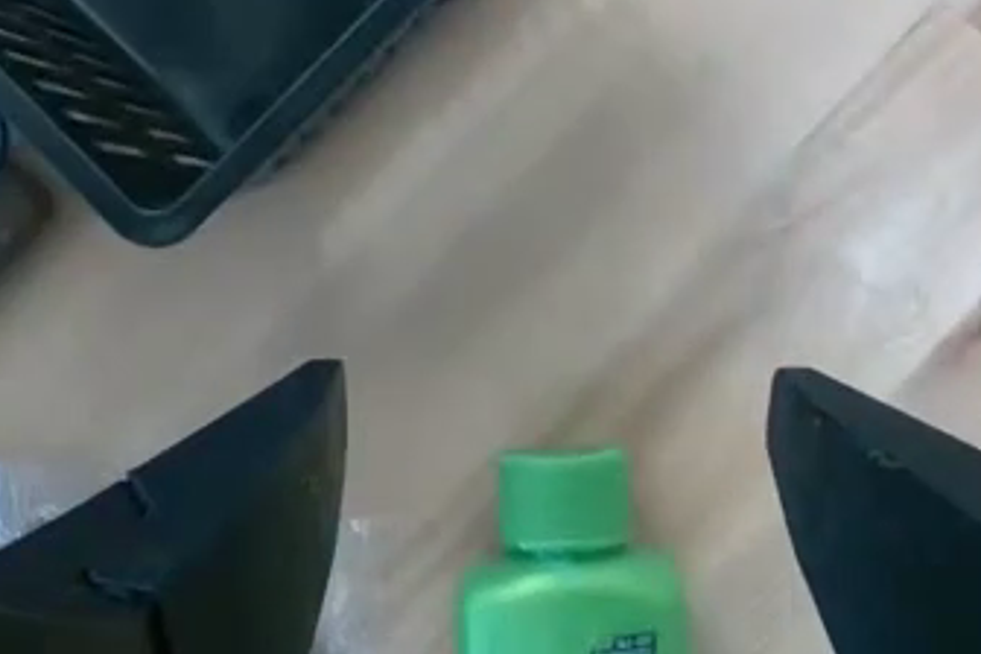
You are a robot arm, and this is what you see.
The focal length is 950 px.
After a 4 centimetres push forward along its pointing axis, is the end effector still shy of the green bottle located at (570, 611)?
No.

What is the vertical displacement of the green bottle located at (570, 611) from the gripper axis in the tool frame?
Down: 4.7 centimetres.

How far should the hand move laterally to line up with the green bottle located at (570, 611)?
Right: 0.6 centimetres.

